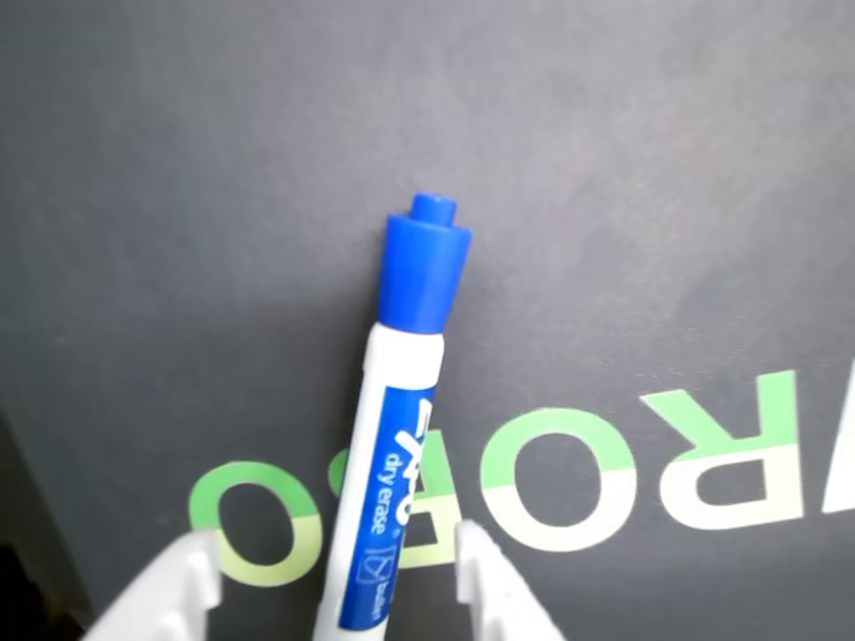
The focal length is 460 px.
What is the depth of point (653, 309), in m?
0.10
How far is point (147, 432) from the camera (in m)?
0.13
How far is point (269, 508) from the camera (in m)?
0.13
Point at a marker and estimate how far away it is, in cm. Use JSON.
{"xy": [425, 247], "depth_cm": 9.0}
